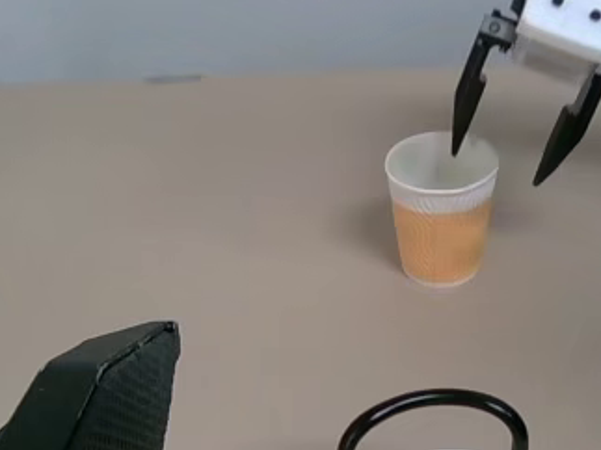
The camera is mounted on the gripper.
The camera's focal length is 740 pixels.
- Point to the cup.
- (441, 209)
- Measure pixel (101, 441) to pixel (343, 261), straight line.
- Around 0.439m
